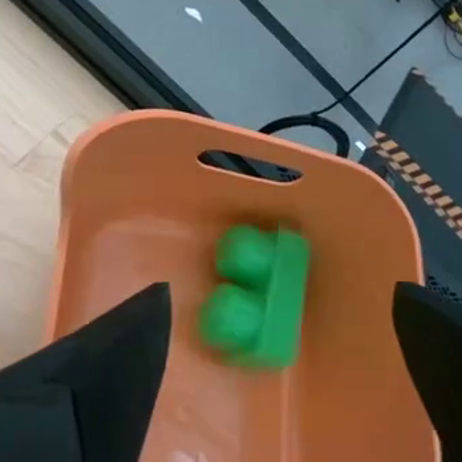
What planar nudge makes the fingers point straight at the green block @ column 251, row 321? Roughly is fine. Don't use digits.
Left: six millimetres; down: forty-seven millimetres.

Distance of the orange bin @ column 153, row 203 from the gripper fingertips? Roughly is fine. Don't use digits.
One hundred six millimetres.

Estimate how much forward motion is left before the fingertips draw even with the green block @ column 251, row 321. Roughly is fine. Don't use digits.
Sixty-two millimetres.

